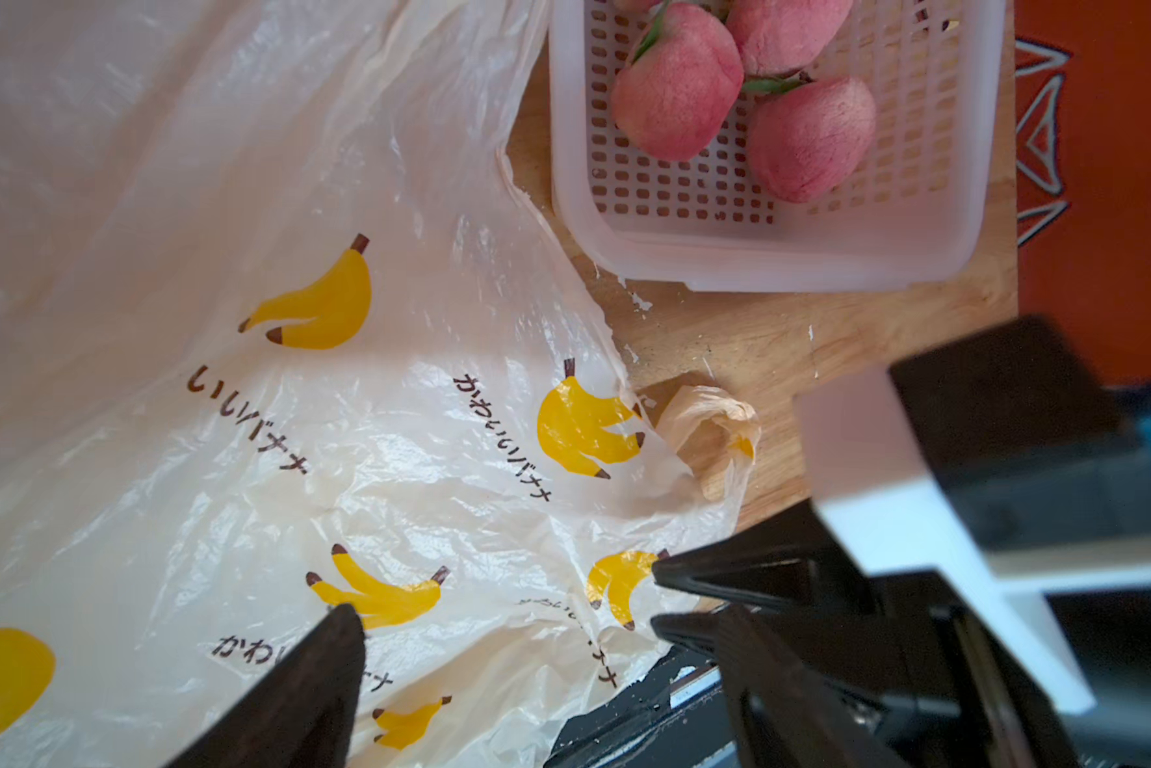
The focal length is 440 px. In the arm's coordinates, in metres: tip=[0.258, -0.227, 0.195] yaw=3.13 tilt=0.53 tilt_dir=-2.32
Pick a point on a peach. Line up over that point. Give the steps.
Peach: pixel (681, 79)
Where the gripper would land: (439, 459)
Error right in the picture ≈ 0.122 m
Error up in the picture ≈ 0.182 m
Picture right, in the arm's axes = (cos(yaw), sin(yaw)) = (cos(3.13), sin(3.13)) = (-1.000, 0.012)
Picture up, in the arm's axes = (-sin(yaw), cos(yaw)) = (-0.012, -1.000)
Move = error right × picture right + error up × picture up = 0.122 × (-1.000, 0.012) + 0.182 × (-0.012, -1.000) = (-0.124, -0.181) m
Target = tip + move = (0.258, -0.227) + (-0.124, -0.181) = (0.134, -0.408) m
Distance to move = √((-0.124)² + (-0.181)²) = 0.219 m
Already lined up (within 0.02 m)? 0.219 ≥ 0.02, so no
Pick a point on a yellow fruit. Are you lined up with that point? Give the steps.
Yellow fruit: pixel (577, 415)
Where the gripper would land: (439, 459)
Error right in the picture ≈ 0.080 m
Error up in the picture ≈ 0.016 m
Picture right, in the arm's axes = (cos(yaw), sin(yaw)) = (cos(3.13), sin(3.13)) = (-1.000, 0.012)
Picture up, in the arm's axes = (-sin(yaw), cos(yaw)) = (-0.012, -1.000)
Move = error right × picture right + error up × picture up = 0.080 × (-1.000, 0.012) + 0.016 × (-0.012, -1.000) = (-0.080, -0.015) m
Target = tip + move = (0.258, -0.227) + (-0.080, -0.015) = (0.178, -0.242) m
Distance to move = √((-0.080)² + (-0.015)²) = 0.081 m
Lined up (within 0.02 m)? 0.081 ≥ 0.02, so no
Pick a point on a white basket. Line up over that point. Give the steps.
White basket: pixel (685, 223)
Where the gripper would land: (439, 459)
Error right in the picture ≈ 0.169 m
Error up in the picture ≈ 0.131 m
Picture right, in the arm's axes = (cos(yaw), sin(yaw)) = (cos(3.13), sin(3.13)) = (-1.000, 0.012)
Picture up, in the arm's axes = (-sin(yaw), cos(yaw)) = (-0.012, -1.000)
Move = error right × picture right + error up × picture up = 0.169 × (-1.000, 0.012) + 0.131 × (-0.012, -1.000) = (-0.171, -0.129) m
Target = tip + move = (0.258, -0.227) + (-0.171, -0.129) = (0.087, -0.356) m
Distance to move = √((-0.171)² + (-0.129)²) = 0.214 m
Already lined up (within 0.02 m)? 0.214 ≥ 0.02, so no
